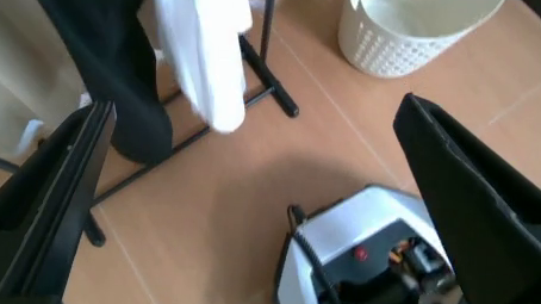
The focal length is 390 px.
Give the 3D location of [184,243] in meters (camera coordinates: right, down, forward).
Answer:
(-0.272, 0.285, 1.201)

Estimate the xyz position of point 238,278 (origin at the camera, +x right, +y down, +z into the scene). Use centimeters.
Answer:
(-9.8, 37.5, 117.3)

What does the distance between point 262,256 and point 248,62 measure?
0.655 metres

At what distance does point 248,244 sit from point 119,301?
0.422 meters

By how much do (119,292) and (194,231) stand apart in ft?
0.944

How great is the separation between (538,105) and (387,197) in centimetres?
75.2

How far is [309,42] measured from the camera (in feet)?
4.613

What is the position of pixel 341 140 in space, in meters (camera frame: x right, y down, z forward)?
(0.230, -0.042, 1.320)

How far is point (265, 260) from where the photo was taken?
3.916 ft

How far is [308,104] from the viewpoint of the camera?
134.8 cm

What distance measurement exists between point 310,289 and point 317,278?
3.5 cm

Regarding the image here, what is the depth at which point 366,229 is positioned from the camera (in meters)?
0.987

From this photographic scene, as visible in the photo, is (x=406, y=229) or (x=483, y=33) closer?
(x=406, y=229)

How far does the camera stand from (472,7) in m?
1.203

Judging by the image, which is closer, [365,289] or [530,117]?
[365,289]

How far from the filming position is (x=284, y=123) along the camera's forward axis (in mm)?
1326

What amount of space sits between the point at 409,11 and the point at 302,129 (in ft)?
1.862

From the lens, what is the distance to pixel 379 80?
138.5cm

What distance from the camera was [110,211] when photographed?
1.234 metres

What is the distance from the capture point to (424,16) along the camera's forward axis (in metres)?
1.364

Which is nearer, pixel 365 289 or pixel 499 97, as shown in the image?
pixel 365 289
